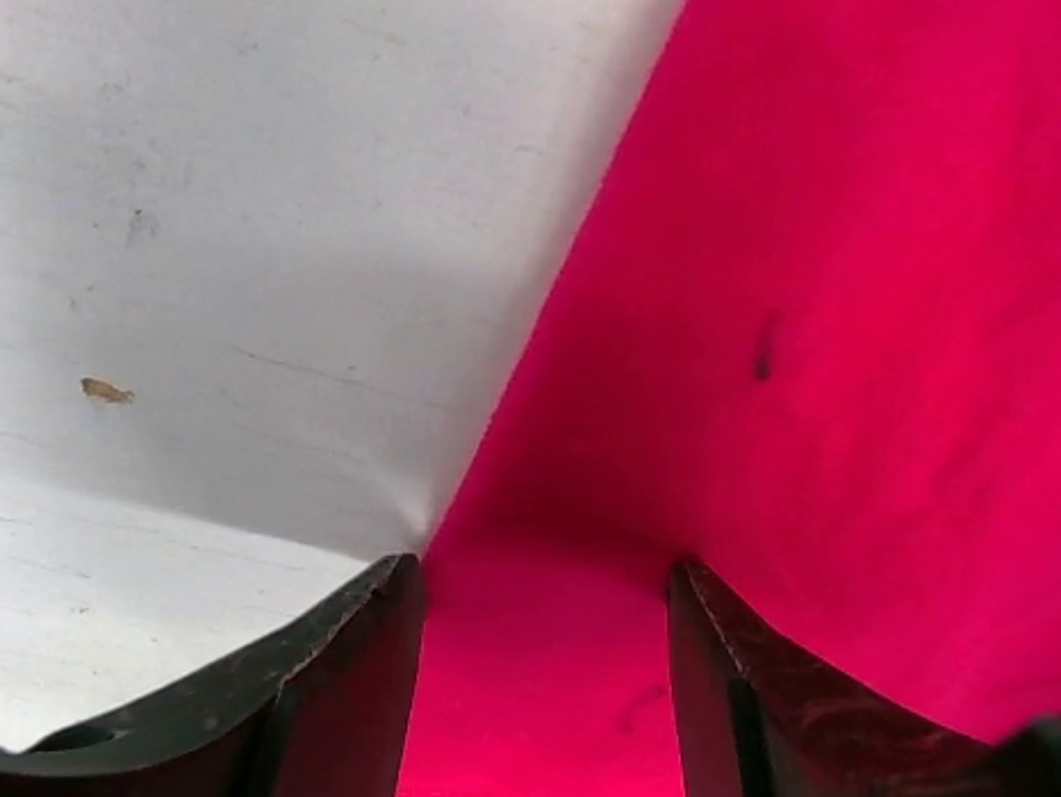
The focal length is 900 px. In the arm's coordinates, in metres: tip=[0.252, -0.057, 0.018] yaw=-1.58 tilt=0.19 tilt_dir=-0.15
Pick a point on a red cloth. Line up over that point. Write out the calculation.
Red cloth: at (925, 333)
Spot straight below the gripper: (540, 580)
Gap right in the picture ≈ 0.052 m
Gap up in the picture ≈ 0.047 m
Picture right, in the arm's axes = (cos(yaw), sin(yaw)) = (cos(-1.58), sin(-1.58)) = (-0.009, -1.000)
Picture up, in the arm's axes = (-sin(yaw), cos(yaw)) = (1.000, -0.009)
Move = gap right × picture right + gap up × picture up = 0.052 × (-0.009, -1.000) + 0.047 × (1.000, -0.009) = (0.047, -0.052) m
Target = tip + move = (0.252, -0.057) + (0.047, -0.052) = (0.299, -0.109) m
Distance to move = √(0.047² + (-0.052)²) = 0.070 m
Lined up before the move (within 0.02 m)? 0.070 ≥ 0.02, so no
